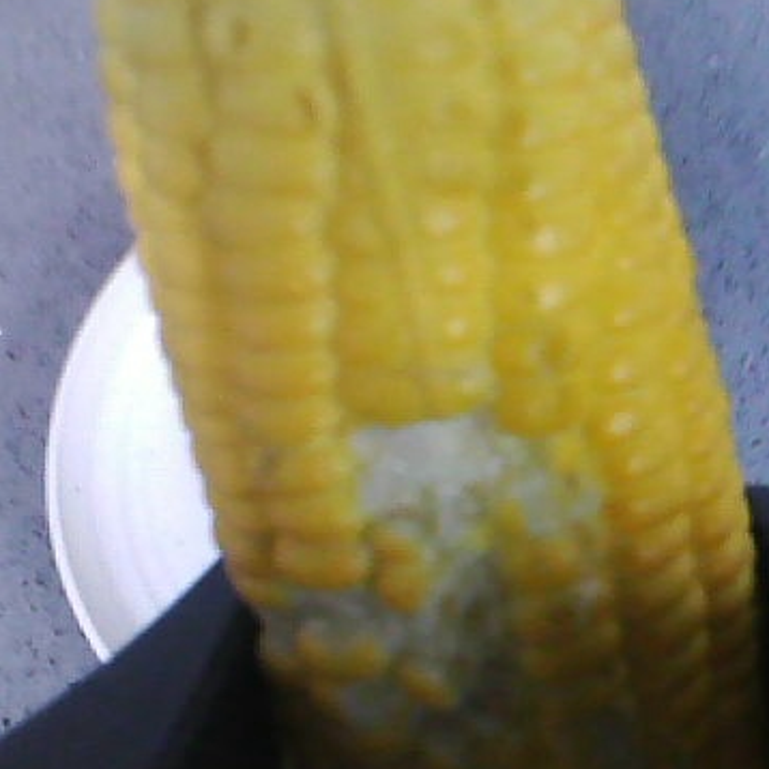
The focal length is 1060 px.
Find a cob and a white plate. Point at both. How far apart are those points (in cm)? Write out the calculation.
Cob: at (389, 166), depth ≈ 7.7 cm
White plate: at (123, 484), depth ≈ 32.6 cm
Difference across the image ≈ 13.2 cm
Depth difference = 32.6 - 7.7 = 24.9 cm
Total distance = √(difference across the image² + depth difference²) = √(13.2² + 24.9²) = 28.2 cm
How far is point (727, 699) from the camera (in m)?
0.096
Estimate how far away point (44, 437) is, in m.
0.343
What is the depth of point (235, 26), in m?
0.075
